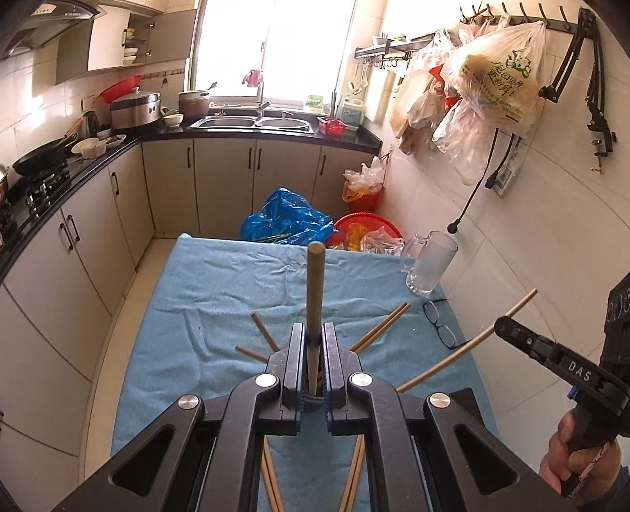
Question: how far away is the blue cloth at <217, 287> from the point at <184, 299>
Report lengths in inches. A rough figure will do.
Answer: 3

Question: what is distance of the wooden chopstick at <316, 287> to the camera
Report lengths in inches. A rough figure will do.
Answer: 4

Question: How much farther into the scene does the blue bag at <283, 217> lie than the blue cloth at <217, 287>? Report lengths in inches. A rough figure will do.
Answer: 18

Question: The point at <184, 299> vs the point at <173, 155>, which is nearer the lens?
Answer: point at <184, 299>

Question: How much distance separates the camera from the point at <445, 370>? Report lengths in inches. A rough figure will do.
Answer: 17

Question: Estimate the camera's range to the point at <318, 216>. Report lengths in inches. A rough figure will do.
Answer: 36

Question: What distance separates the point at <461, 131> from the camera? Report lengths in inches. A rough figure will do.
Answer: 22

